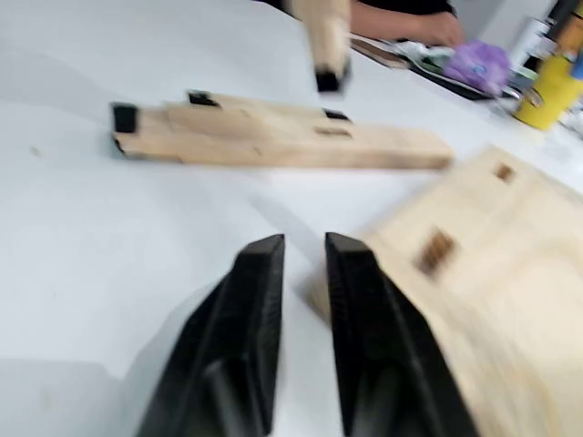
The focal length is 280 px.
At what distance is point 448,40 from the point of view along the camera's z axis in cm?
71.2

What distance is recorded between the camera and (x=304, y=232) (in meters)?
0.151

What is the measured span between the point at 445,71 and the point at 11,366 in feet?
2.484

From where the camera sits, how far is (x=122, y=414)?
77 mm

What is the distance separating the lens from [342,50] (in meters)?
0.126

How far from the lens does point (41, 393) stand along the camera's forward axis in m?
0.076

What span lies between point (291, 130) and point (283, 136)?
0.010m

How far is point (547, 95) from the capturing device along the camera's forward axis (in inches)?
17.68

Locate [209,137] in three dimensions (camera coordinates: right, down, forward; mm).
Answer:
(-51, -55, 162)

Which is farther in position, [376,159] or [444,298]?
[376,159]

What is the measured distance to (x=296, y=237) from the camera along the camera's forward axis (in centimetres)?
14.6

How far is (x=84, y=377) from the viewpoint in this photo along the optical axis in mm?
81

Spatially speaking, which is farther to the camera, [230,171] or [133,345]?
[230,171]

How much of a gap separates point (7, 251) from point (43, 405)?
0.062 metres

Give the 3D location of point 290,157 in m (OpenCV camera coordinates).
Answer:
(-0.003, -0.050, 0.186)

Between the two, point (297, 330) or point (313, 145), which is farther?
point (313, 145)

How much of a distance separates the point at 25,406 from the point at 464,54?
0.775 m

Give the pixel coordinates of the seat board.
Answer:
(473, 246)
